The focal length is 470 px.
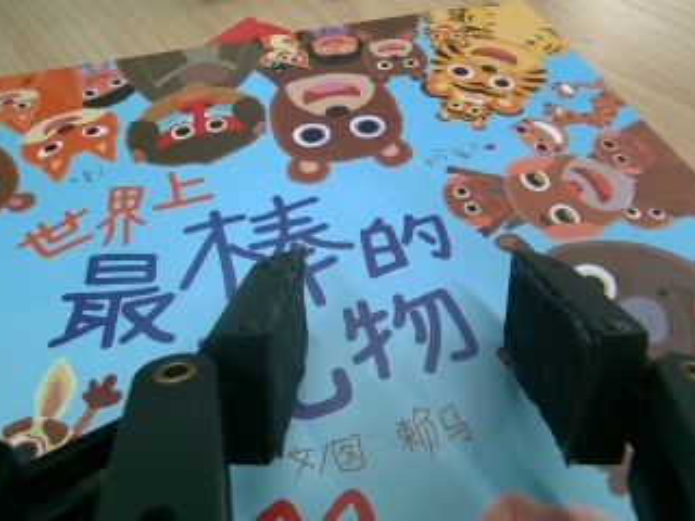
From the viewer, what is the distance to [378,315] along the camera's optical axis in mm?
113

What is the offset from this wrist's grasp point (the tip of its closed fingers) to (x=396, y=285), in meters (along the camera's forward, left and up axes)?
(0.006, 0.002, 0.000)

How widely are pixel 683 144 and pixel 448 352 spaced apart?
143mm

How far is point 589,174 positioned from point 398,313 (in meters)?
0.076

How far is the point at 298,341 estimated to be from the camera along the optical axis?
0.089 meters

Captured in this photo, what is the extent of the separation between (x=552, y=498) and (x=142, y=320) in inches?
3.84

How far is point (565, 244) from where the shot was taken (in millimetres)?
124

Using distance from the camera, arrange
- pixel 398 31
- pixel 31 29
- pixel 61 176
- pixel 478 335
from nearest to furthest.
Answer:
pixel 478 335
pixel 61 176
pixel 398 31
pixel 31 29

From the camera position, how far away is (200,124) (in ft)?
0.516

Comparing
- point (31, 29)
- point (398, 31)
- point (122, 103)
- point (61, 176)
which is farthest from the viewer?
point (31, 29)

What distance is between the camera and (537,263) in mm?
84

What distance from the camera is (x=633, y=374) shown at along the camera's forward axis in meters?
0.063

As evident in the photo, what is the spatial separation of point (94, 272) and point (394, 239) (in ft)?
0.256

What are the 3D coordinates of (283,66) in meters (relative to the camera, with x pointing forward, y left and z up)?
(0.176, 0.024, 0.072)

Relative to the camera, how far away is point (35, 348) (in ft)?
0.365

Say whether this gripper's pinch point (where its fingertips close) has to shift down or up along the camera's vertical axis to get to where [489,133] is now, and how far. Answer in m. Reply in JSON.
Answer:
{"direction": "up", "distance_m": 0.048}

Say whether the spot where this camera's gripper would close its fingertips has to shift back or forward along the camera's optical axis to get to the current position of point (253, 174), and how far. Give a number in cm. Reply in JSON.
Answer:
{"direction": "forward", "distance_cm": 3.1}

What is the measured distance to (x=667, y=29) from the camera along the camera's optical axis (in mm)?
224

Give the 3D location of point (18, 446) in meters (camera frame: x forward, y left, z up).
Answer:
(0.099, 0.067, -0.038)

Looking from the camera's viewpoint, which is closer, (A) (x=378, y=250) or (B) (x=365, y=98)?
(A) (x=378, y=250)

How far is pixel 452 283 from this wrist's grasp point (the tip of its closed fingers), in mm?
14

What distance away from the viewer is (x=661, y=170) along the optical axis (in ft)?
0.455

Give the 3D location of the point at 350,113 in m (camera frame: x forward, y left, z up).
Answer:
(0.158, -0.001, 0.049)

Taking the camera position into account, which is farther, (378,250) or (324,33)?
(324,33)

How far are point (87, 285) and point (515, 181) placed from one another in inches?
4.73

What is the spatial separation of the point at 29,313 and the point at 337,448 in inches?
3.23

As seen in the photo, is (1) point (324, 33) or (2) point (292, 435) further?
(1) point (324, 33)
